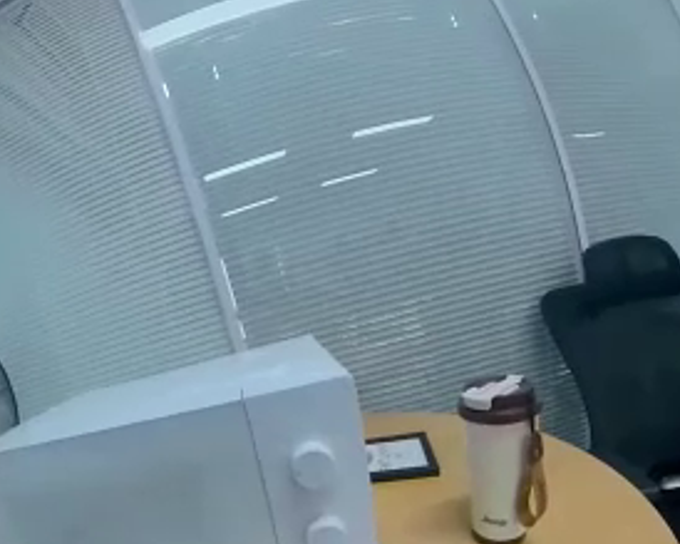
1. Say the depth of the spot at [234, 480].
a) 192 millimetres
b) 451 millimetres
c) 294 millimetres
c
2. What's the camera's distance to the microwave at pixel [197, 463]?
a) 580 millimetres
b) 1167 millimetres
c) 288 millimetres
d) 143 millimetres
c
3. Not the pixel distance, the real one: how far is the microwave at pixel [197, 463] from the spot at [435, 316]?
a) 1784 millimetres
b) 891 millimetres
b
